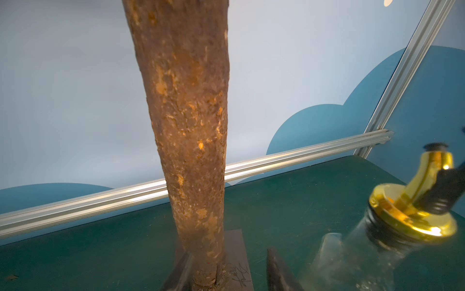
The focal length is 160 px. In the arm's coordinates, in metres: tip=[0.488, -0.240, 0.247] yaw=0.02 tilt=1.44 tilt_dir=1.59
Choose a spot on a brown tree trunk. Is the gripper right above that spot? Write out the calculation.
Brown tree trunk: pixel (188, 126)
Where the gripper would land: below the picture
Error right in the picture ≈ -0.026 m
Error up in the picture ≈ 0.043 m
Picture right, in the arm's axes = (cos(yaw), sin(yaw)) = (cos(0.02), sin(0.02)) = (1.000, 0.020)
Picture up, in the arm's axes = (-sin(yaw), cos(yaw)) = (-0.020, 1.000)
Move = error right × picture right + error up × picture up = -0.026 × (1.000, 0.020) + 0.043 × (-0.020, 1.000) = (-0.027, 0.042) m
New position = tip + move = (0.488, -0.240) + (-0.027, 0.042) = (0.461, -0.198) m
Distance to move = √((-0.027)² + 0.042²) = 0.050 m
Lined up (within 0.02 m)? 0.050 ≥ 0.02, so no
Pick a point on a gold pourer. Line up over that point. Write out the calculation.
Gold pourer: pixel (413, 211)
Where the gripper would land: below the picture
Error right in the picture ≈ 0.095 m
Error up in the picture ≈ 0.005 m
Picture right, in the arm's axes = (cos(yaw), sin(yaw)) = (cos(0.02), sin(0.02)) = (1.000, 0.020)
Picture up, in the arm's axes = (-sin(yaw), cos(yaw)) = (-0.020, 1.000)
Move = error right × picture right + error up × picture up = 0.095 × (1.000, 0.020) + 0.005 × (-0.020, 1.000) = (0.095, 0.007) m
New position = tip + move = (0.488, -0.240) + (0.095, 0.007) = (0.583, -0.233) m
Distance to move = √(0.095² + 0.007²) = 0.095 m
Lined up already (within 0.02 m)? 0.095 ≥ 0.02, so no
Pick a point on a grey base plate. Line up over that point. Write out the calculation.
Grey base plate: pixel (234, 251)
Where the gripper would land: below the picture
Error right in the picture ≈ 0.014 m
Error up in the picture ≈ 0.120 m
Picture right, in the arm's axes = (cos(yaw), sin(yaw)) = (cos(0.02), sin(0.02)) = (1.000, 0.020)
Picture up, in the arm's axes = (-sin(yaw), cos(yaw)) = (-0.020, 1.000)
Move = error right × picture right + error up × picture up = 0.014 × (1.000, 0.020) + 0.120 × (-0.020, 1.000) = (0.012, 0.120) m
New position = tip + move = (0.488, -0.240) + (0.012, 0.120) = (0.500, -0.120) m
Distance to move = √(0.012² + 0.120²) = 0.121 m
Lined up already (within 0.02 m)? 0.121 ≥ 0.02, so no
